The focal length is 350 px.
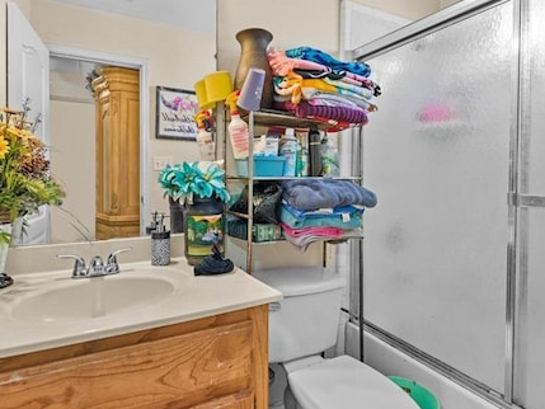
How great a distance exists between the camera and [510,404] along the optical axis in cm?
140

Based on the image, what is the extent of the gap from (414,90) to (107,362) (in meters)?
1.66

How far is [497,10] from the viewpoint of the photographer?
1.35 metres

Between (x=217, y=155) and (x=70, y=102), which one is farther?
(x=217, y=155)

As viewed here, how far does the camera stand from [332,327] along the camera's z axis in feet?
4.97

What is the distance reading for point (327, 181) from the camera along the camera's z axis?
1.43 metres

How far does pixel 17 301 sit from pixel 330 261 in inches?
54.0

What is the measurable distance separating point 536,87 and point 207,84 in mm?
1183

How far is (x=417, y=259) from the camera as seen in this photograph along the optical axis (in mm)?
1767

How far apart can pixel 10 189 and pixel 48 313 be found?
372 millimetres

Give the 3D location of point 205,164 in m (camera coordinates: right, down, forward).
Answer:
(-0.26, -0.16, 1.33)

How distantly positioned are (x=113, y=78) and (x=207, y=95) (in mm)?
351

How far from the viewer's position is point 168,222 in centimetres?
136

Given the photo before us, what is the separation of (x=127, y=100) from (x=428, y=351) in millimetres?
1702

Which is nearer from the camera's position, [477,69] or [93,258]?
[93,258]

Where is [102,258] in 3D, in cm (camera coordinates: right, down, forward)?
(-61, 19, 124)

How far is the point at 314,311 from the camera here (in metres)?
1.46

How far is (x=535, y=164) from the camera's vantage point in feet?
4.23

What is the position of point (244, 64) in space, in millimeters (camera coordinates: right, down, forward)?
(-113, -551, 1332)

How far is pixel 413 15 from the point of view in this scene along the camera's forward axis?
83.3 inches
